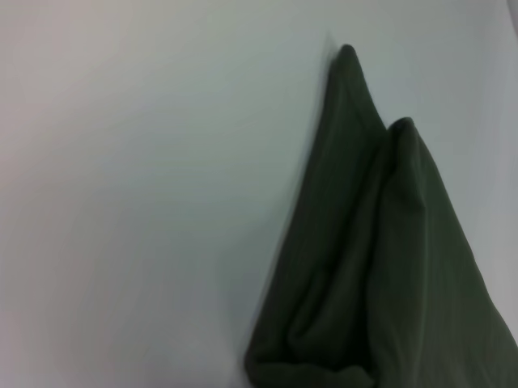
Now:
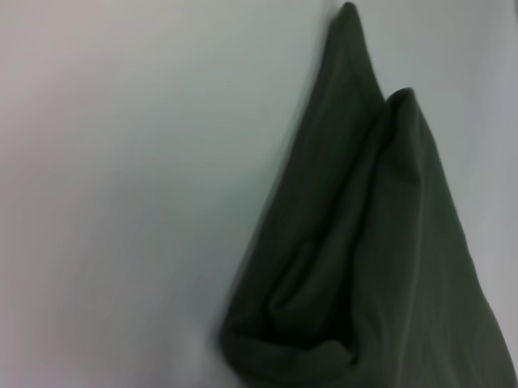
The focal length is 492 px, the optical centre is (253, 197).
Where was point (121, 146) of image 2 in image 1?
[150, 204]
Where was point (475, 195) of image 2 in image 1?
[481, 206]
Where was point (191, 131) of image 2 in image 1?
[210, 181]
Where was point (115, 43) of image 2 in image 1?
[141, 113]
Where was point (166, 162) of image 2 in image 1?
[189, 212]
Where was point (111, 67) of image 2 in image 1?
[138, 135]
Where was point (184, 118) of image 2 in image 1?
[203, 171]
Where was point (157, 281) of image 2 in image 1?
[187, 322]
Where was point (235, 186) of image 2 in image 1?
[252, 226]
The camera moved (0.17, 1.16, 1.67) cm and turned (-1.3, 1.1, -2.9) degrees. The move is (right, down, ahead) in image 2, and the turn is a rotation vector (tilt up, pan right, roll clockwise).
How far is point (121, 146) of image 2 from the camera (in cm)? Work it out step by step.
Match in image 1: (150, 204)
Lens distortion: small
Corrected for the turn = (150, 204) rotated by (1.3, -1.1, 2.9) degrees = (140, 187)
Shift in y = 187 - 146 = 41 px
Pixels from centre = 187 - 197 = -10 px
Depth = (focal length * move down - pixels from centre * move ahead) / shift = (492 * 1.16 - (-10) * 1.67) / 41 = (570.72 - (-16.7)) / 41 = 587.42 / 41 = 14.3 cm
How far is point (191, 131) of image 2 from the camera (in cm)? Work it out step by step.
Match in image 1: (210, 181)
Lens distortion: small
Corrected for the turn = (210, 181) rotated by (1.3, -1.1, 2.9) degrees = (202, 167)
Shift in y = 167 - 131 = 36 px
Pixels from centre = 167 - 197 = -30 px
Depth = (focal length * move down - pixels from centre * move ahead) / shift = (492 * 1.16 - (-30) * 1.67) / 36 = (570.72 - (-50.1)) / 36 = 620.82 / 36 = 17.2 cm
